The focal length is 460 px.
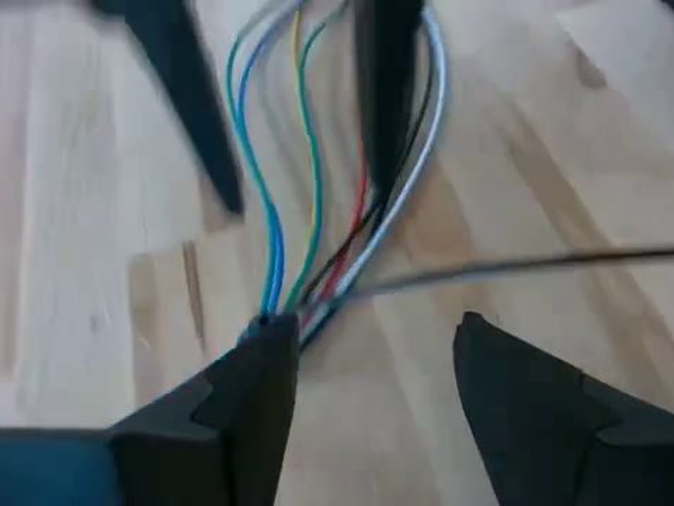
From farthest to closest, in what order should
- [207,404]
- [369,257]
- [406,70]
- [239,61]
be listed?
1. [239,61]
2. [369,257]
3. [406,70]
4. [207,404]

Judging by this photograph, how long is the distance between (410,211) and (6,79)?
0.234 m

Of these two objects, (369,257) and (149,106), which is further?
(149,106)

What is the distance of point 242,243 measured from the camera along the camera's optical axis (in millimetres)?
183

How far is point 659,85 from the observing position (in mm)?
203

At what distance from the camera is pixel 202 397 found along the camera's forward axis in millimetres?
66

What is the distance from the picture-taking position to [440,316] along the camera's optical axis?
16.2cm

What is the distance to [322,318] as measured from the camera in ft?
0.540

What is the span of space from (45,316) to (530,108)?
22.0 centimetres

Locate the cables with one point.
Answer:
(278, 260)

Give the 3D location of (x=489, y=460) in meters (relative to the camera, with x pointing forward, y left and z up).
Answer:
(0.087, -0.029, -0.040)

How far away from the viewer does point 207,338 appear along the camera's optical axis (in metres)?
0.164

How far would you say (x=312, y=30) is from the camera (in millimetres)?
243

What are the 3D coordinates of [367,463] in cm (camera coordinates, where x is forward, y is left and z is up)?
(14.0, -0.9, -6.5)

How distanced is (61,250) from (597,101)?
0.241 meters

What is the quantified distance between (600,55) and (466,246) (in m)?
0.124

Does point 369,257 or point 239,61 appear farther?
point 239,61

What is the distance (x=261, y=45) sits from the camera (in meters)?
0.240
